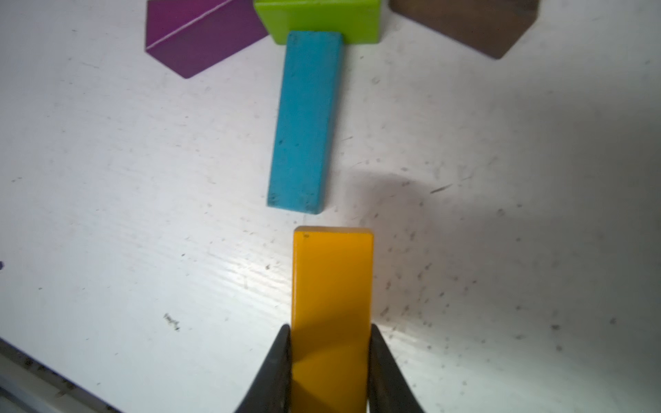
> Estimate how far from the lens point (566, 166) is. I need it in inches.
4.6
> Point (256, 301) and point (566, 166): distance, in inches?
7.2
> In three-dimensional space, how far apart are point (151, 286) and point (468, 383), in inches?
8.0
